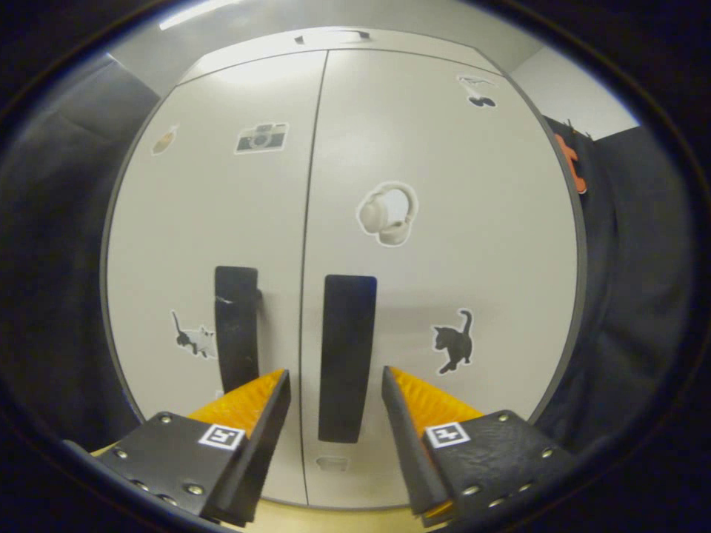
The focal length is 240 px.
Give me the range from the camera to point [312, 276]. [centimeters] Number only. 17.3
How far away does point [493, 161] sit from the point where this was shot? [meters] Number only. 0.172
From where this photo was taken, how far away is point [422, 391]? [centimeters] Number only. 11.2
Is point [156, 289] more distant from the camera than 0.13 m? yes
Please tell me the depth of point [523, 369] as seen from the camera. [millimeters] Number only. 166
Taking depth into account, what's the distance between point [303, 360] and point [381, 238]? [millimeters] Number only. 123
